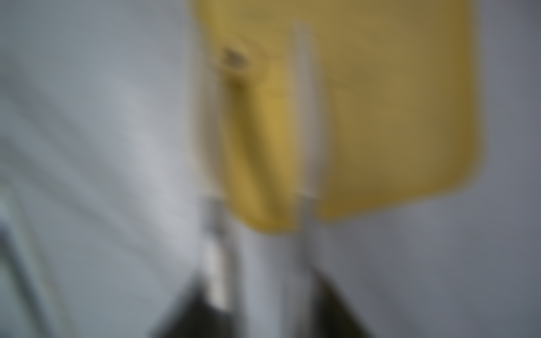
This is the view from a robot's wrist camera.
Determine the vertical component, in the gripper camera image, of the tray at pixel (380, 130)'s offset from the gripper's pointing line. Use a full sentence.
From the hand camera's perspective, the tray at pixel (380, 130) is offset from the gripper centerline by 42 millimeters up.

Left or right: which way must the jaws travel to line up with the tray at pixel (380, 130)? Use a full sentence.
In this image, the tray at pixel (380, 130) sits on the gripper's right.

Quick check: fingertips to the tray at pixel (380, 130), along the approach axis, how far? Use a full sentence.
Along the tool axis, the tray at pixel (380, 130) sits beyond the tool tip by 99 millimeters.

